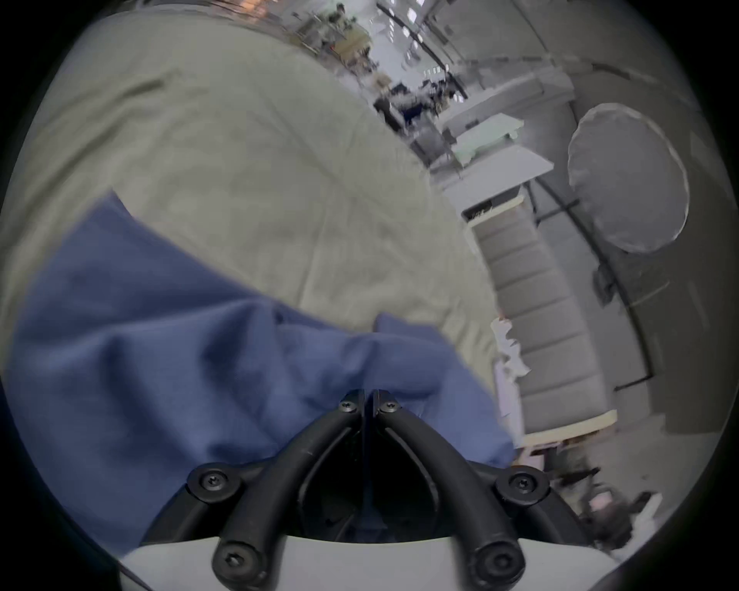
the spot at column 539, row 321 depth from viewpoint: 69.8 cm
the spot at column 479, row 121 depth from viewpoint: 386.4 cm
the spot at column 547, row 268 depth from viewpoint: 74.6 cm
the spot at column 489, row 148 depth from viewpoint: 296.5 cm
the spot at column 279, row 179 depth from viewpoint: 16.6 cm
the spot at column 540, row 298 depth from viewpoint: 72.6 cm
